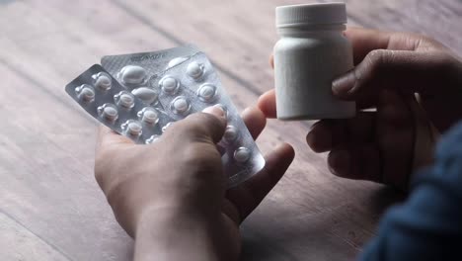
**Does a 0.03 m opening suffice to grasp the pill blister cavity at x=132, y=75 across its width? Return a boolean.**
true

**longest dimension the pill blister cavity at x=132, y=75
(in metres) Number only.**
0.019

